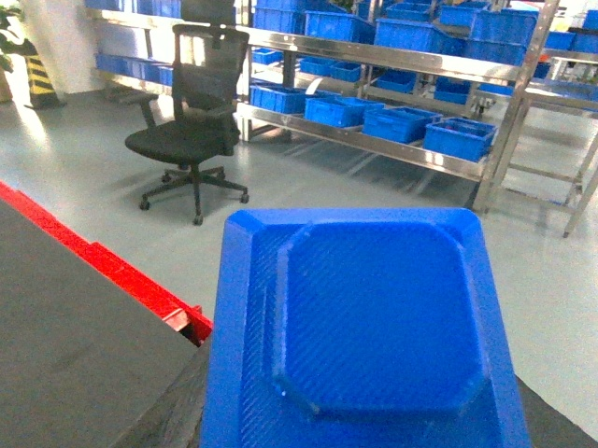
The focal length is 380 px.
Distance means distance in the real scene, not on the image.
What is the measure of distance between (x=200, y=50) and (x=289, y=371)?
2465mm

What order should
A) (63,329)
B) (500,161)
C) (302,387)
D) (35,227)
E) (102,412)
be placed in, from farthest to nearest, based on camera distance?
(500,161), (35,227), (63,329), (102,412), (302,387)

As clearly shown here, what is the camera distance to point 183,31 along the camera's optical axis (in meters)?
2.186

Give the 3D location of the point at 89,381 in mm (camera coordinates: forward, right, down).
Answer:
(392, -229, 155)

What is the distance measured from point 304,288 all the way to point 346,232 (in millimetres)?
12

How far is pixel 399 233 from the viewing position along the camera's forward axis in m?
0.067

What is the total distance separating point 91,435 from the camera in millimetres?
347

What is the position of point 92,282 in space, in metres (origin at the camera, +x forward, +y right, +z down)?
(0.522, -0.301, 0.068)

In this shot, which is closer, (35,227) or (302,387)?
(302,387)

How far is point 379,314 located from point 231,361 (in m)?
0.028

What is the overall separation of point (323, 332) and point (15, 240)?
27.76 inches

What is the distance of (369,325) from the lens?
64 mm

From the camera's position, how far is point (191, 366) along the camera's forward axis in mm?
74

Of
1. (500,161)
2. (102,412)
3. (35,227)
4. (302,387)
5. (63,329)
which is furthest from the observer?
(500,161)

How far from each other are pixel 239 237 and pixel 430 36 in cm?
252.3

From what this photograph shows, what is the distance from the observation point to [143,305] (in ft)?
1.607

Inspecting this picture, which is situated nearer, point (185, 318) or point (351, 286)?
point (351, 286)

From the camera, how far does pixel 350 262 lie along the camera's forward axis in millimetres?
66

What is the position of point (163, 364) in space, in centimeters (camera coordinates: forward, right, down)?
(41.8, -16.1, 14.6)

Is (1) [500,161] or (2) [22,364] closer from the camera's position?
(2) [22,364]

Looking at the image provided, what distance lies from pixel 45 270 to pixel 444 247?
0.621 m

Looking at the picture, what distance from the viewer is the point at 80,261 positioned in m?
0.560

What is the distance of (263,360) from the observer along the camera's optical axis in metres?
0.065
